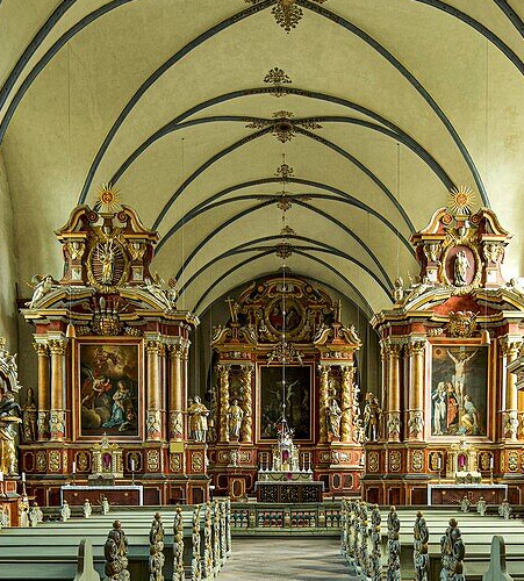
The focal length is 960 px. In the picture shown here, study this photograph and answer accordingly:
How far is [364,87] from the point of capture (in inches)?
838

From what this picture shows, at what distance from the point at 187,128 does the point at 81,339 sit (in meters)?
5.76

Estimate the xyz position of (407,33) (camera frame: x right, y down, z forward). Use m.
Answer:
(2.82, -4.99, 18.46)

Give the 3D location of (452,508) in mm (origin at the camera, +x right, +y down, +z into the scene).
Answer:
(3364, 3838, 16841)

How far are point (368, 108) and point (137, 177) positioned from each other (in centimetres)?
625

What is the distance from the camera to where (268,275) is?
3791 centimetres

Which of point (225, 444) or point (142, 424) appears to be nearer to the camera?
point (142, 424)

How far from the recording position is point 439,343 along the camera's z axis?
23.1 m

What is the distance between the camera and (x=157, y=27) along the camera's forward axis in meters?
18.7

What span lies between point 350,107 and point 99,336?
319 inches

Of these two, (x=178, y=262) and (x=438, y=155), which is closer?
(x=438, y=155)

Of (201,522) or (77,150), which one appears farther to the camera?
(77,150)

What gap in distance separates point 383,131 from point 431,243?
9.51ft

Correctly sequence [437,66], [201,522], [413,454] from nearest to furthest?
1. [201,522]
2. [437,66]
3. [413,454]

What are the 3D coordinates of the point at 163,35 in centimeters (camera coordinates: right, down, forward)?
(-195, -505, 1898)

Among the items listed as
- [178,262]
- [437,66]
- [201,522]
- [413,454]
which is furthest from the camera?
[178,262]

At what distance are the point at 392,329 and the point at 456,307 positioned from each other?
70.8 inches

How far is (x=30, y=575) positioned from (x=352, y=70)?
53.3 feet

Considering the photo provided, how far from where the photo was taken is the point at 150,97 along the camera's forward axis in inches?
822

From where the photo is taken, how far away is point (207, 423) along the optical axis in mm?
32297

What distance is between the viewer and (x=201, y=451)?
94.8ft

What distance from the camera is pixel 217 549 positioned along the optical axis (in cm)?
1660

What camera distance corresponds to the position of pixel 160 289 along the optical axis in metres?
23.1
